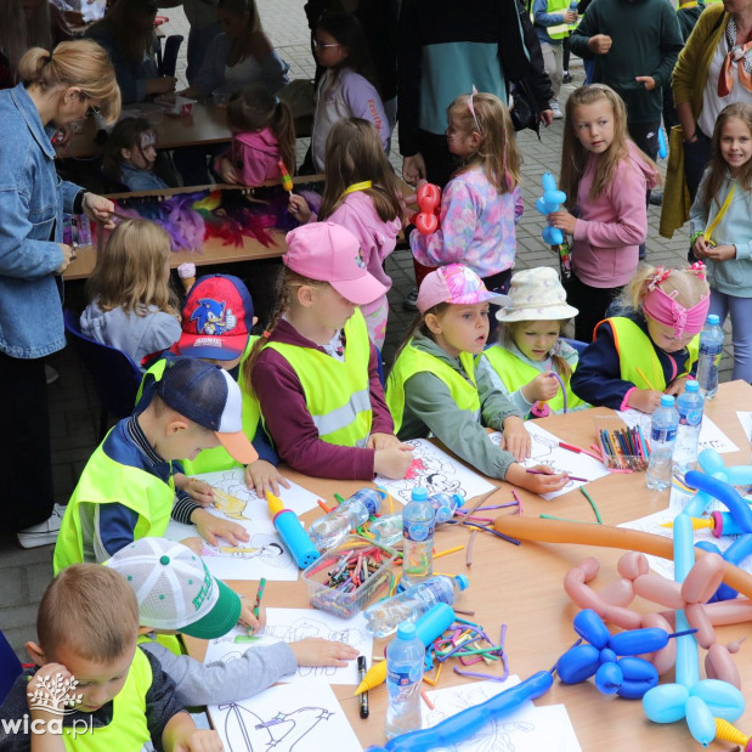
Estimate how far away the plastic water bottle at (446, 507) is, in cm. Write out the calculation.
Endpoints: (428, 500), (464, 500)
Real size ≈ 10.7 cm
Size in the image = 464 - 428 = 36 px
Focal length ≈ 1090 px
Depth = focal length * real size / size in the image = 1090 * 10.7 / 36 = 324.0 cm
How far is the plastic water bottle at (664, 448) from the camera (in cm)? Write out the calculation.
Endpoints: (667, 394), (657, 491)
Real size ≈ 30.6 cm
Size in the image = sqrt((667 - 657)^2 + (491 - 394)^2) = 98 px
Depth = focal length * real size / size in the image = 1090 * 30.6 / 98 = 340.3 cm
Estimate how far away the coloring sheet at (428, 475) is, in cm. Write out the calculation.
Endpoints: (410, 442), (488, 493)
Real size ≈ 29.8 cm
Size in the image = sqrt((488 - 410)^2 + (493 - 442)^2) = 93 px
Depth = focal length * real size / size in the image = 1090 * 29.8 / 93 = 349.3 cm
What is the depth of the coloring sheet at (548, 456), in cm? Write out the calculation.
Endpoints: (489, 434), (607, 475)
Real size ≈ 40.6 cm
Size in the image = sqrt((607 - 489)^2 + (475 - 434)^2) = 125 px
Depth = focal length * real size / size in the image = 1090 * 40.6 / 125 = 354.0 cm
